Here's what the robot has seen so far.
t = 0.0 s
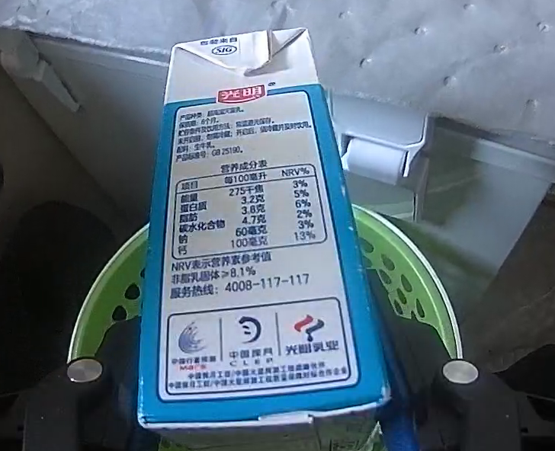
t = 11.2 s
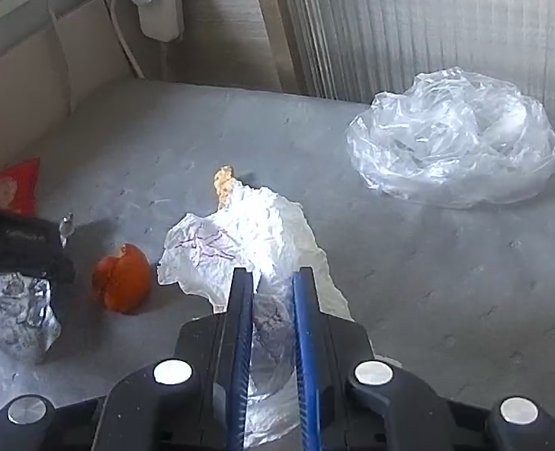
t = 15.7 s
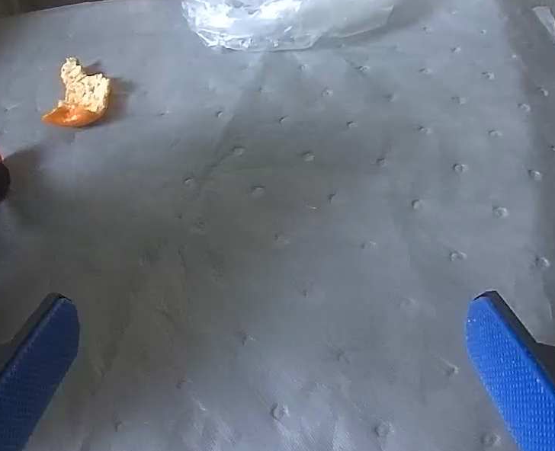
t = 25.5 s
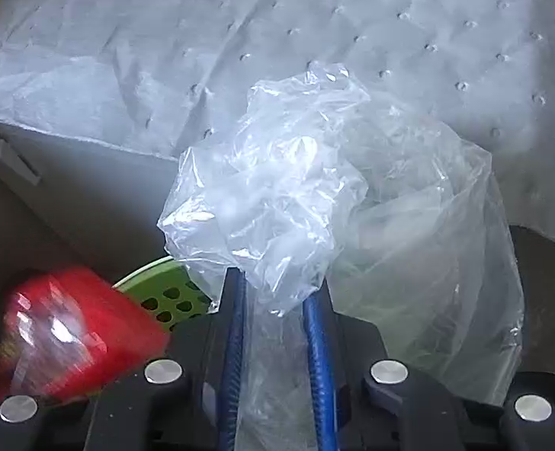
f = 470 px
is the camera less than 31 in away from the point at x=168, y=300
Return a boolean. True
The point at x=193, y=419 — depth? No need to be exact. 3 in.
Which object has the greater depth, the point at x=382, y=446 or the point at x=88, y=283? The point at x=88, y=283.
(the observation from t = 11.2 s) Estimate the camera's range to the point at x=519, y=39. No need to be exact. 13 in.
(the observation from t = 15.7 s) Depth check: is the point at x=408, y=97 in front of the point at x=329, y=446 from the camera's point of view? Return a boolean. False
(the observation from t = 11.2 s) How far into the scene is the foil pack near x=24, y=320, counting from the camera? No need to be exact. 10 in.
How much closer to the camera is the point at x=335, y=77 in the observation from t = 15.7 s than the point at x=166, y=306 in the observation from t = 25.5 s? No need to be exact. 6 in.
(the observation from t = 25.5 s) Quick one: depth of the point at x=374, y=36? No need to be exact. 8 in.
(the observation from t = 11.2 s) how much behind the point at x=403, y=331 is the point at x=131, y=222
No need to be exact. 4 in.
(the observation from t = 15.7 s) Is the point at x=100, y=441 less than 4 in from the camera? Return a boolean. False
